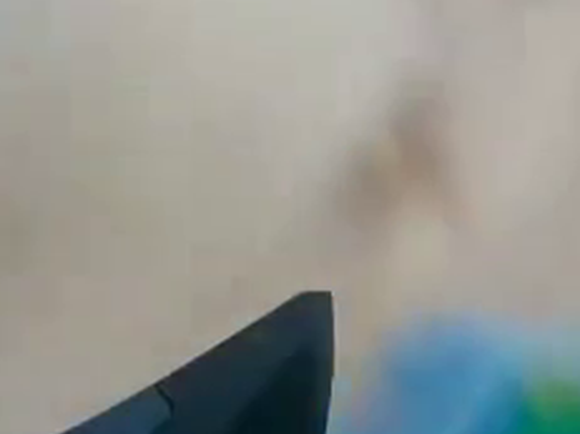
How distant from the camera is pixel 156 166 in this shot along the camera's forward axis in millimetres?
242

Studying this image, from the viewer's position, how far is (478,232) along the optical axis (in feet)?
0.90

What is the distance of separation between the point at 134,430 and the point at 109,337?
0.19 m

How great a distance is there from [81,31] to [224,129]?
1.89 inches

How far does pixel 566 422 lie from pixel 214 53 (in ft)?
0.50

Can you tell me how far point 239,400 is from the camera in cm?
7.0

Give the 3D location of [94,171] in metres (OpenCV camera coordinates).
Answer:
(-0.054, -0.013, 0.238)

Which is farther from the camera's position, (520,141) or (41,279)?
(520,141)

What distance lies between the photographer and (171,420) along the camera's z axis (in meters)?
0.07

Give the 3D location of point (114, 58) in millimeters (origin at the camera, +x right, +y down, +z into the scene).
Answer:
(-49, -45, 235)

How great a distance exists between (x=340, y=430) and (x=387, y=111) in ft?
0.34

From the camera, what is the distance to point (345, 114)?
25.5 cm

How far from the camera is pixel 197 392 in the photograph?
0.235 ft

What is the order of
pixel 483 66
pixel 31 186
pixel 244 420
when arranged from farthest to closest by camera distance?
pixel 483 66 → pixel 31 186 → pixel 244 420

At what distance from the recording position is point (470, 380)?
263mm

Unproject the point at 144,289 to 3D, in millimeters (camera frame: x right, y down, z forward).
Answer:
(-42, 21, 247)

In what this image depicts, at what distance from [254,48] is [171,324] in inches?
3.39

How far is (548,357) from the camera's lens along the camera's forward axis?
28.7 centimetres

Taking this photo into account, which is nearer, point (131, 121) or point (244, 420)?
point (244, 420)

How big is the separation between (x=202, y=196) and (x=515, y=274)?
113mm

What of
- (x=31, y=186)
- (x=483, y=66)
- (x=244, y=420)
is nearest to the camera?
(x=244, y=420)

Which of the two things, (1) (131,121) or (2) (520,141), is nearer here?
(1) (131,121)

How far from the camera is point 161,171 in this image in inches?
9.57
